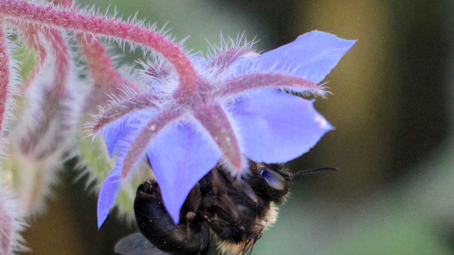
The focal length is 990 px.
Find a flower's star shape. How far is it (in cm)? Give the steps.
Position in the image: (220, 116)
Endpoints: (101, 187), (355, 41)
Size in the image = √((355 − 101)² + (187 − 41)²) = 293 px
Actual size ≈ 2.1 cm
Depth = focal length × actual size / size in the image = 990 × 2.1 / 293 = 7.1 cm
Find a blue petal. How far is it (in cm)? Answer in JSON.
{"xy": [302, 56], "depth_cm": 7.5}
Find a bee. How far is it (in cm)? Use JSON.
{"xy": [212, 223], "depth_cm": 8.0}
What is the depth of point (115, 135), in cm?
7.4
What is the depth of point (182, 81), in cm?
7.3
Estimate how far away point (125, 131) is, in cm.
7.4
